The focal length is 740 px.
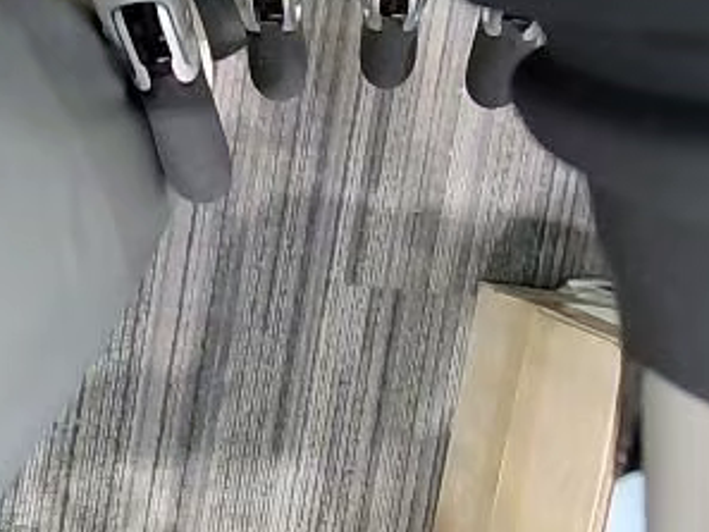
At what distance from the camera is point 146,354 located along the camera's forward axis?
0.541 m

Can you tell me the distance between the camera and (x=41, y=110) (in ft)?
0.348

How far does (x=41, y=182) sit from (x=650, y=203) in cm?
8.2

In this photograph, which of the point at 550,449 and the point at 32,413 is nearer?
the point at 32,413

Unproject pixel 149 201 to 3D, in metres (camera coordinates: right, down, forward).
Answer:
(-0.041, -0.013, 0.146)

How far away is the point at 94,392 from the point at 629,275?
1.721ft

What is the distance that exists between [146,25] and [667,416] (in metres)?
0.099

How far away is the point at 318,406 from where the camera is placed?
1.900 feet

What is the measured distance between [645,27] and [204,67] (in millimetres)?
102

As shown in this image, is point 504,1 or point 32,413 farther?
point 32,413

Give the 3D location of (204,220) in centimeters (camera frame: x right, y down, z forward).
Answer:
(-10.9, -3.3, 53.3)

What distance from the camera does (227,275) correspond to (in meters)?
0.544

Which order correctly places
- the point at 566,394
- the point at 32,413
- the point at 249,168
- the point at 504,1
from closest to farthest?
the point at 504,1
the point at 32,413
the point at 566,394
the point at 249,168

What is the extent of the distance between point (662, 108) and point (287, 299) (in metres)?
0.508

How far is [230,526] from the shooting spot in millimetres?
581

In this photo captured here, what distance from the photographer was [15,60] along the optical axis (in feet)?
0.333

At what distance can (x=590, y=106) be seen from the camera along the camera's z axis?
6.1 cm

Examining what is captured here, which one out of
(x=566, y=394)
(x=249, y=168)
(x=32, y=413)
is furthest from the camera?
(x=249, y=168)

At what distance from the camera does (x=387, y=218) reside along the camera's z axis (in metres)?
0.564

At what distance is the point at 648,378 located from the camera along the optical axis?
71mm

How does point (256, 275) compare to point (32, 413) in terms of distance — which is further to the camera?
point (256, 275)

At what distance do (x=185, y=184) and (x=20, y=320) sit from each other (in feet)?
0.221

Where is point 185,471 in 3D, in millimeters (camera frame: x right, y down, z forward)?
(-128, 154, 565)
